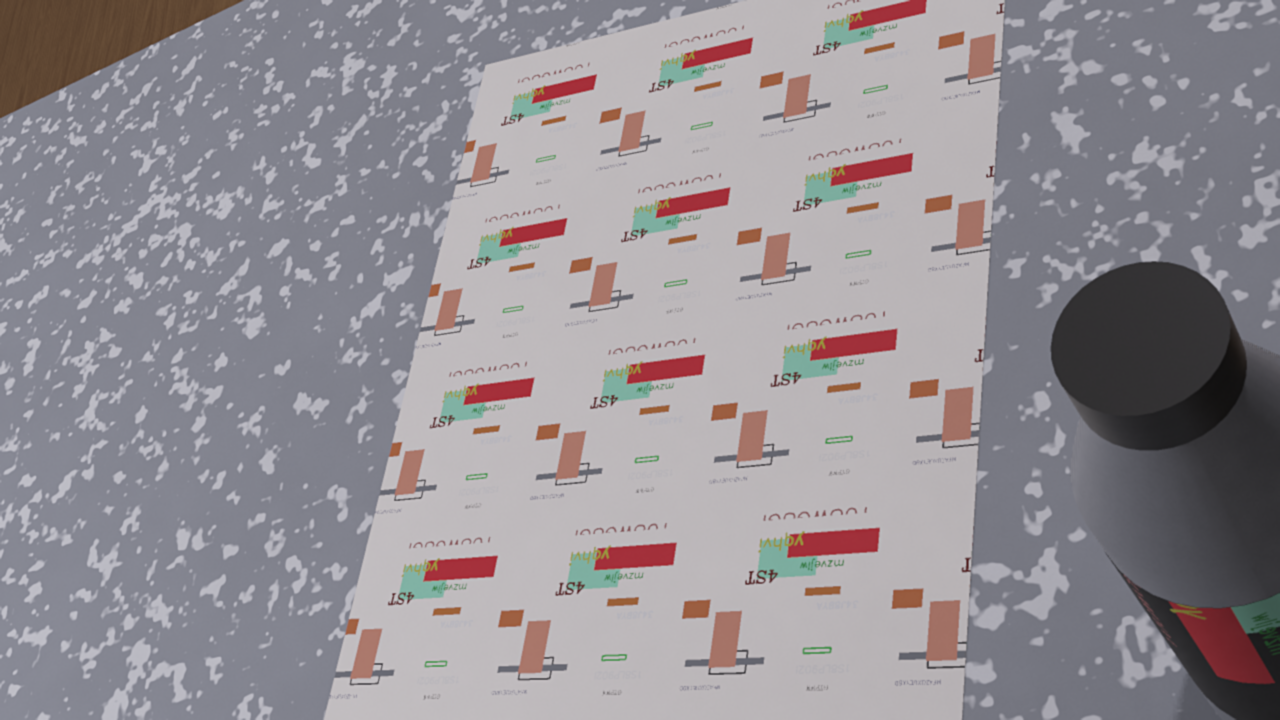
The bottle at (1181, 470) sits 0.29 metres from the camera.
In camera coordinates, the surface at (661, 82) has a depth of 0.60 metres.
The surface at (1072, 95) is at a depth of 0.50 metres.
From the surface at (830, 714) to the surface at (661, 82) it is 0.25 metres.
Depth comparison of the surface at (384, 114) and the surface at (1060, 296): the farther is the surface at (384, 114).
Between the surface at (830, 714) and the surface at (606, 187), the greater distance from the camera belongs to the surface at (606, 187).
